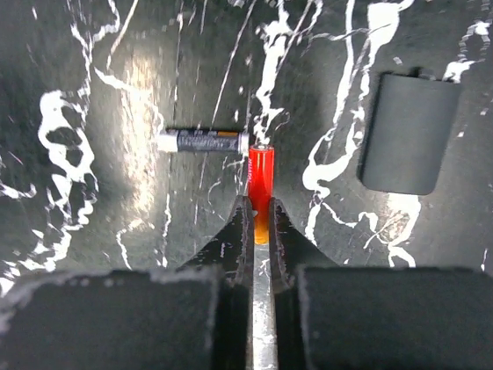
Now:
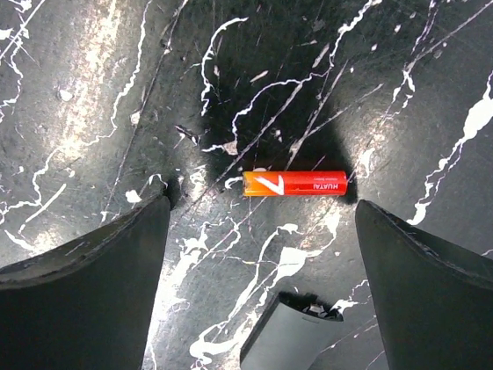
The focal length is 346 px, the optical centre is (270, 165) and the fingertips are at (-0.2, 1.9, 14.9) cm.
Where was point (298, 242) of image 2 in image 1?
out of view
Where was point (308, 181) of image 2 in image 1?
out of view
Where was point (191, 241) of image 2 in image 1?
[272, 26]
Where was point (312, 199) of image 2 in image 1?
out of view
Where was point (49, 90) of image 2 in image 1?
out of view
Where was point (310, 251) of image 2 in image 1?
[401, 2]
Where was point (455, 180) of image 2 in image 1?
out of view
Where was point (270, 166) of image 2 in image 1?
out of view
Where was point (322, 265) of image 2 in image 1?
[419, 19]
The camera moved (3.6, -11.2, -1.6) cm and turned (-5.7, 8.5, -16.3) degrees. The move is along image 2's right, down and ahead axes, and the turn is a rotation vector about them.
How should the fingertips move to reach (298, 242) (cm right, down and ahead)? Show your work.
Match in image 1: out of view, so can't triangulate
Estimated depth ≈ 16.5 cm
Right of the camera = (x - centre x) × depth / focal length = (298 - 270) × 16.5 / 346 = 1.3 cm
Down from the camera = (y - centre y) × depth / focal length = (242 - 165) × 16.5 / 346 = 3.7 cm
From the fingertips = (right, down, depth) - fingertips = (1.3, 3.7, 16.5) - (-0.2, 1.9, 14.9) = (1.5, 1.8, 1.6) cm
Between the fingers? no
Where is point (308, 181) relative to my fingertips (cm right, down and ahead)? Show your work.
Match in image 1: out of view, so can't triangulate
Estimated depth ≈ 14.2 cm
Right of the camera = (x - centre x) × depth / focal length = (308 - 270) × 14.2 / 346 = 1.6 cm
Down from the camera = (y - centre y) × depth / focal length = (181 - 165) × 14.2 / 346 = 0.7 cm
From the fingertips = (right, down, depth) - fingertips = (1.6, 0.7, 14.2) - (-0.2, 1.9, 14.9) = (1.8, -1.2, -0.7) cm
Between the fingers? maybe
